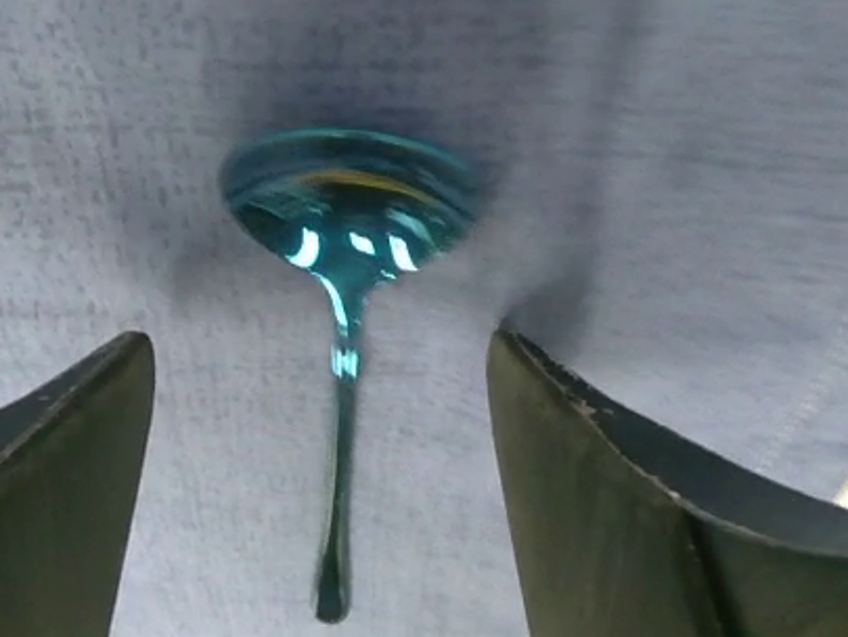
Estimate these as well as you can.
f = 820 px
How far is the dark blue spoon near <350, 204> from the end effector fingertips (centimetres)? No need to be exact. 3
